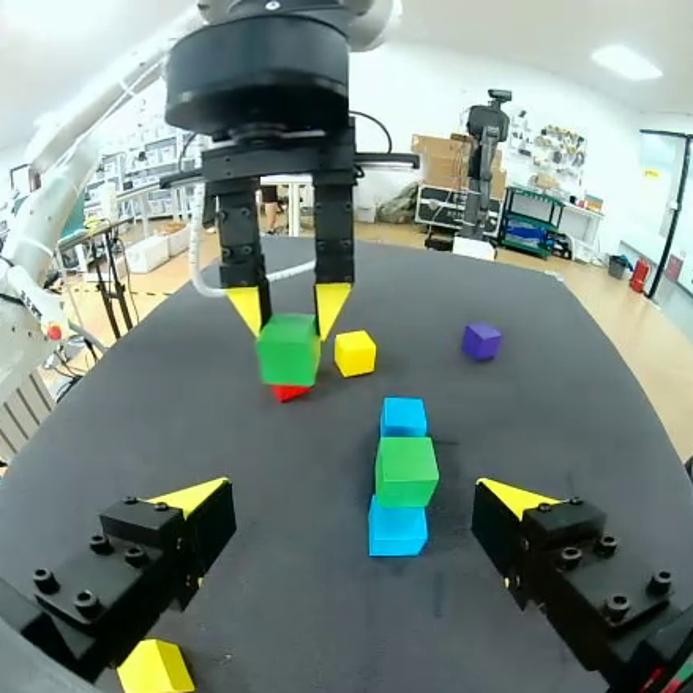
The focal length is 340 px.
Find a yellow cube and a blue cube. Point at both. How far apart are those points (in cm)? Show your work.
Yellow cube: at (352, 348), depth ≈ 30.5 cm
Blue cube: at (403, 417), depth ≈ 23.9 cm
Offset across the image ≈ 6.6 cm
Depth offset = 30.5 − 23.9 = 6.6 cm
Straight-line distance = √(offset across the image² + depth offset²) = √(6.6² + 6.6²) = 9.3 cm
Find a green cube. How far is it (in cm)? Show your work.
Position in the image: (406, 458)
Edges: (376, 472), (438, 472)
Span in the image = 438 − 376 = 62 px
Real span ≈ 3.2 cm
Distance = focal length × real span / span in the image = 340 × 3.2 / 62 = 17.5 cm
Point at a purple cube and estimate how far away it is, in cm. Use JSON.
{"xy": [483, 338], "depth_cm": 33.5}
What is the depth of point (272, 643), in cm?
12.9
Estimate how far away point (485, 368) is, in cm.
34.1
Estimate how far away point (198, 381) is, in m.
0.294
